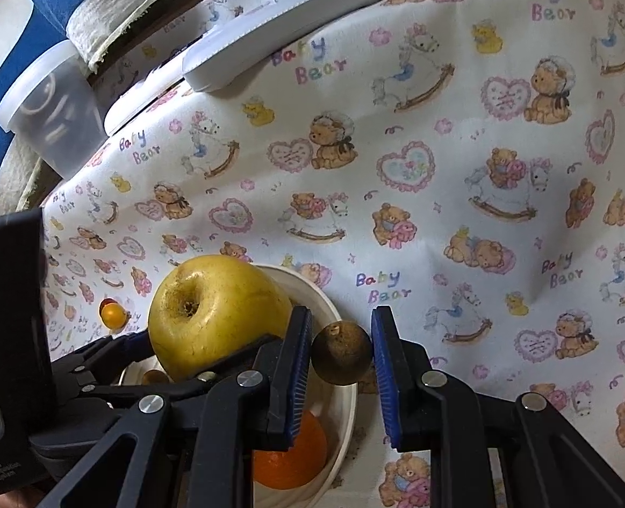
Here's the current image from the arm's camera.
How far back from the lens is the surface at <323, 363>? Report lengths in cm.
About 11.6 cm.
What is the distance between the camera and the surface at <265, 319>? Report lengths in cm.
Approximately 16.0 cm.
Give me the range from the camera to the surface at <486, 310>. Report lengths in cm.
Its depth is about 18.8 cm.
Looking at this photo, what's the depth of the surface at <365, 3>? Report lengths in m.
Around 0.140 m.
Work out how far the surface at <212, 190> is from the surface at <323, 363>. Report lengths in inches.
6.3 in or so.
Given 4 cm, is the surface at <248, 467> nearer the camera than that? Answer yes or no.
No
